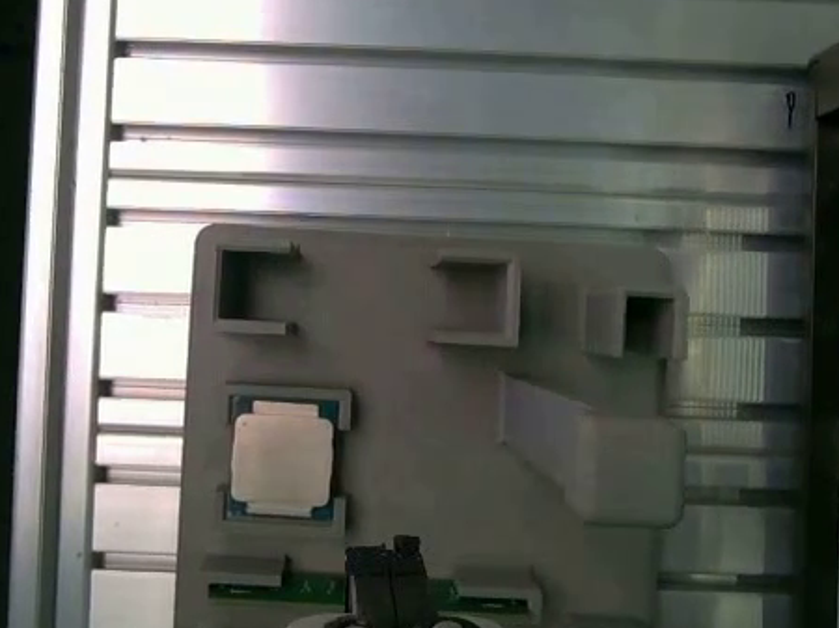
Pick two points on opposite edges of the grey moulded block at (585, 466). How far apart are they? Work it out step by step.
Actual size ≈ 2.7 cm
Opposite edges: (574, 509), (600, 414)
Apparent size = sqrt((600 - 574)^2 + (509 - 414)^2) = 98 px
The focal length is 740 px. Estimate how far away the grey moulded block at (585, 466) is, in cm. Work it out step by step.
Depth = focal length * actual size / apparent size = 740 * 2.7 / 98 = 20.4 cm
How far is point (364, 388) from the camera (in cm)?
33.6
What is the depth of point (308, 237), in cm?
33.9
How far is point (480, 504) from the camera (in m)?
0.33
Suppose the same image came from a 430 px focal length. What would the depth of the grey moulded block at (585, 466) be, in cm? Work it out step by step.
Depth = focal length * actual size / apparent size = 430 * 2.7 / 98 = 11.8 cm
